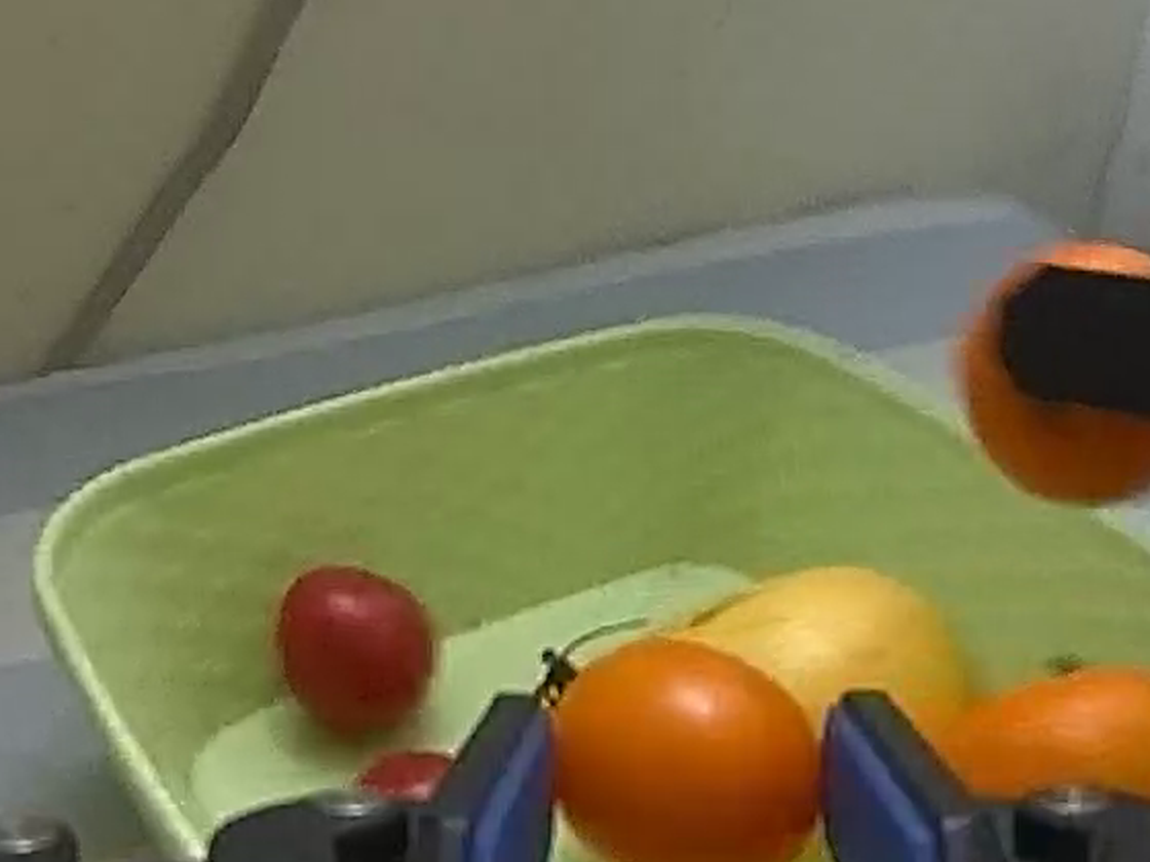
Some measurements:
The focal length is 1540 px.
Q1. Asked which side of the yellow lemon-like fruit seen at (861, 635) the red cherry tomato seen at (358, 651) is on, which answer would be the truth, left or right?
A: left
B: right
A1. A: left

Q2. Sweeping your eyes right to left across the picture, which one do you see second, the yellow lemon-like fruit seen at (861, 635) or the red cherry tomato seen at (358, 651)?
A: the yellow lemon-like fruit
B: the red cherry tomato
A2. B: the red cherry tomato

